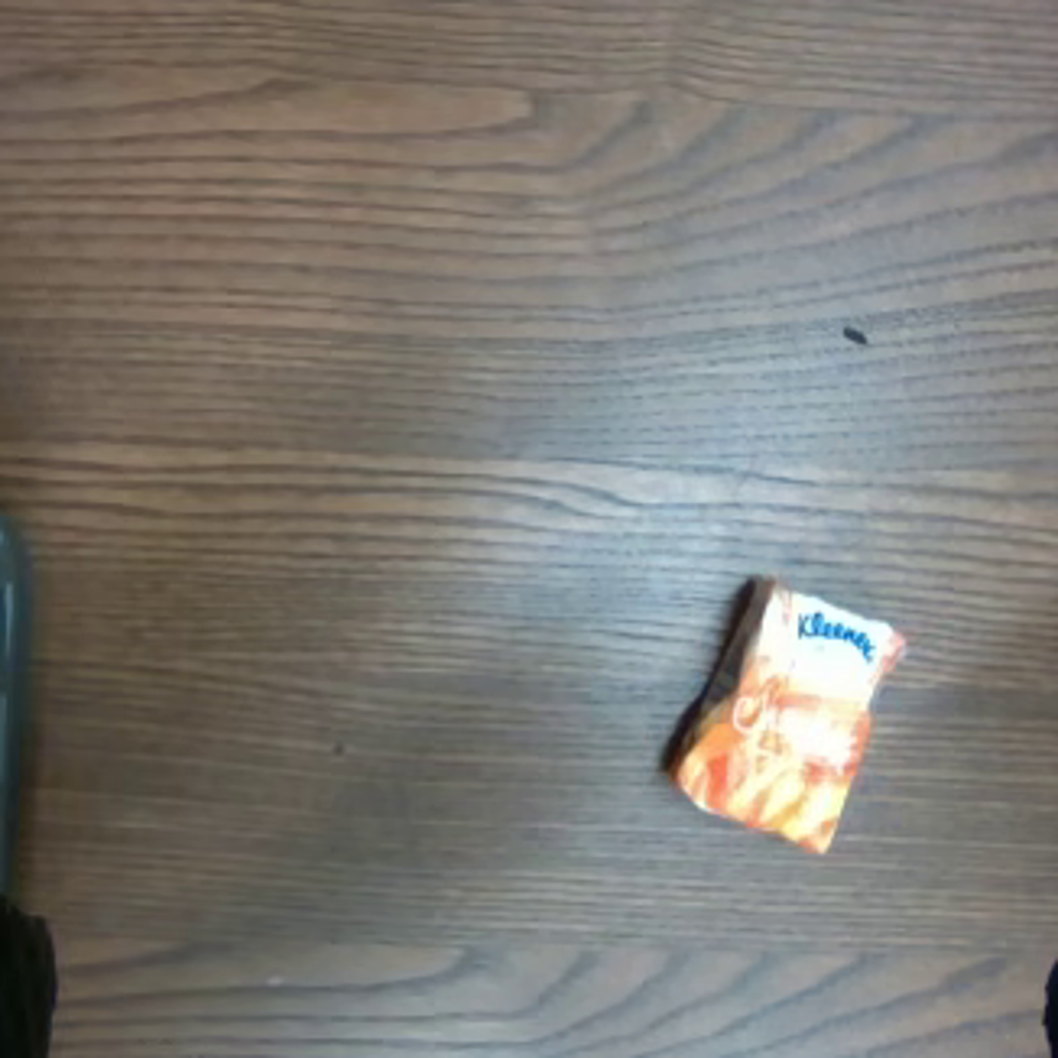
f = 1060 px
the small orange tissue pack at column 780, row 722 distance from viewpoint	13 inches
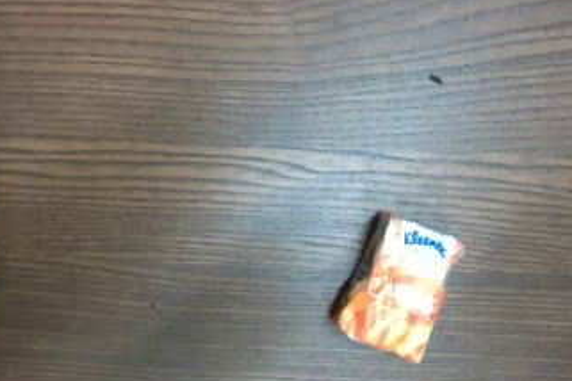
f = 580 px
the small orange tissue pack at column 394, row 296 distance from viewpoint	13 inches
